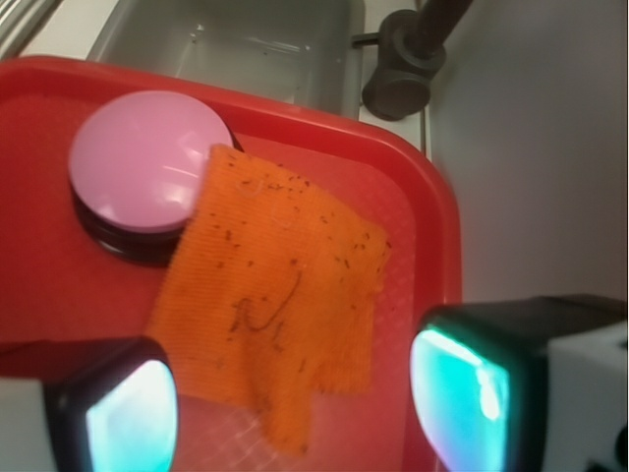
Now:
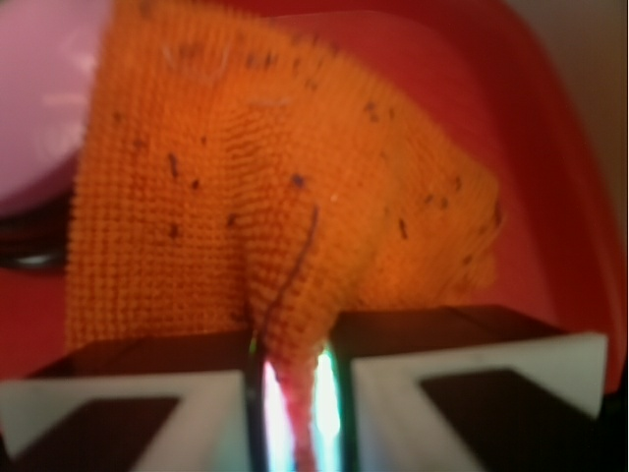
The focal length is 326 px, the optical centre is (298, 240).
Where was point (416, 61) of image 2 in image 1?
[393, 204]
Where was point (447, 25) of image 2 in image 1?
[420, 189]
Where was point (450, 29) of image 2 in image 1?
[421, 193]
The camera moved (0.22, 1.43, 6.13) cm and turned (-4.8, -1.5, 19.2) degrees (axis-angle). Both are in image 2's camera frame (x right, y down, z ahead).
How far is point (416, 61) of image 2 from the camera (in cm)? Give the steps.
Match in image 1: (393, 204)
Lens distortion: too large to triangulate
Depth by eye ≈ 11.7 cm
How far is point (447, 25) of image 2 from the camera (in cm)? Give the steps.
Match in image 1: (420, 189)
Lens distortion: too large to triangulate
Depth by eye ≈ 11.1 cm
